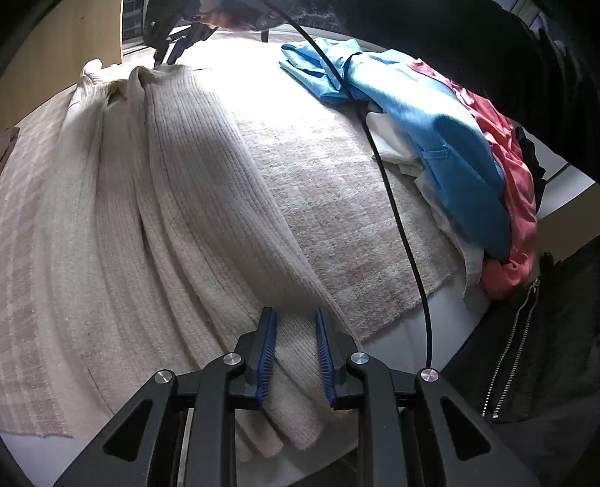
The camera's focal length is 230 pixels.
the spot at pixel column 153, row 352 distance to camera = 104 mm.
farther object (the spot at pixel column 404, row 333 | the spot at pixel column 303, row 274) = The spot at pixel column 404, row 333.
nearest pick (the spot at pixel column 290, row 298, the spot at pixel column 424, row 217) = The spot at pixel column 290, row 298.
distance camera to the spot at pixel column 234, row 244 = 125 mm.
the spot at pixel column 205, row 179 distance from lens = 130 mm.
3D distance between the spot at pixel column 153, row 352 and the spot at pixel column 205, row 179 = 109 mm.
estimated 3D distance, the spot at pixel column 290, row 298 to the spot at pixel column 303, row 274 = 15 mm.
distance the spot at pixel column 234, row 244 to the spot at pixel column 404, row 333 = 135 mm.
